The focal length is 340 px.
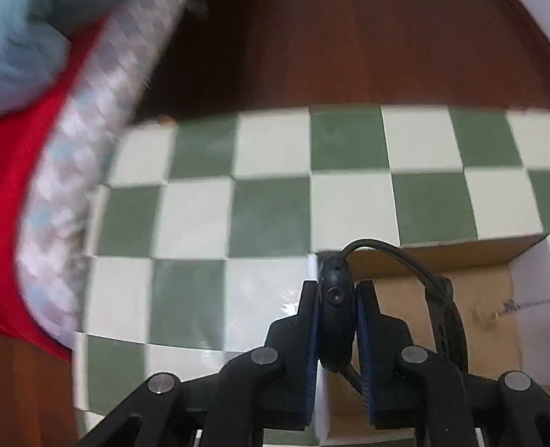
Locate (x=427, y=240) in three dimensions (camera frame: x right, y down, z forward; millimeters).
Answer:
(132, 16, 271)

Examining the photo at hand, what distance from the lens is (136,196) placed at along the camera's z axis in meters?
0.337

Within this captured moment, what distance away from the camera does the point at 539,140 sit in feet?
0.933

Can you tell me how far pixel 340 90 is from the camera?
0.913 m

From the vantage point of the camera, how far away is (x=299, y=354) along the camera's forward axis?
8.2 cm

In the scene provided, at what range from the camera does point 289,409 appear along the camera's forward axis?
6.8cm

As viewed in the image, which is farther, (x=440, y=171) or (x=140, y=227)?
(x=140, y=227)

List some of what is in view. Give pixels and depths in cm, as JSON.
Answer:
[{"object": "black watch", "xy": [336, 296], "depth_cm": 10.0}, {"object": "open white cardboard box", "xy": [542, 311], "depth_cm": 18.7}]

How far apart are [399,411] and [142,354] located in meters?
0.271

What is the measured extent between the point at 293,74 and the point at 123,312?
0.881 metres

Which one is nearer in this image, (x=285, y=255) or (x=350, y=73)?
(x=285, y=255)

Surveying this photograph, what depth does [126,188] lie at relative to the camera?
0.343 metres

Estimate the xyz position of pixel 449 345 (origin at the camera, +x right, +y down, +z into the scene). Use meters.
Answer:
(0.057, 0.043, 0.098)

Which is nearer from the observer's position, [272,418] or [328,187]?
[272,418]

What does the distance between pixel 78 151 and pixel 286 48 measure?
85.4cm

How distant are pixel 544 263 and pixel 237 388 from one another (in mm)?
237

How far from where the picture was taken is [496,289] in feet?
0.788

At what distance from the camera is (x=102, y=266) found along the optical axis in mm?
313
